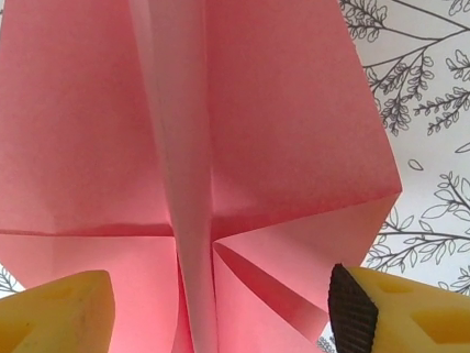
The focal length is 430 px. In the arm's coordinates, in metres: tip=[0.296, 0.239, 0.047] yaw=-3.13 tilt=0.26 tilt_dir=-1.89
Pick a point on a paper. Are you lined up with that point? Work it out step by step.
Paper: pixel (186, 142)
Where the gripper would land: (218, 251)
Offset right in the picture ≈ -0.007 m
Offset up in the picture ≈ 0.029 m
Picture right, in the arm's axes = (cos(yaw), sin(yaw)) = (cos(-3.13), sin(-3.13)) = (-1.000, -0.012)
Picture up, in the arm's axes = (-sin(yaw), cos(yaw)) = (0.012, -1.000)
Move = offset right × picture right + offset up × picture up = -0.007 × (-1.000, -0.012) + 0.029 × (0.012, -1.000) = (0.007, -0.029) m
Goal = tip + move = (0.296, 0.239) + (0.007, -0.029) = (0.303, 0.210) m
Length of the move = √(0.007² + (-0.029)²) = 0.030 m
Lined up (within 0.02 m)? 0.030 ≥ 0.02, so no
